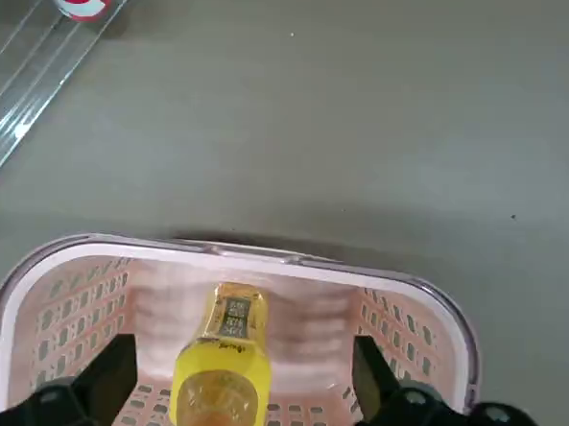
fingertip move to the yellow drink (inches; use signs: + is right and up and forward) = [-1, -2, 2]
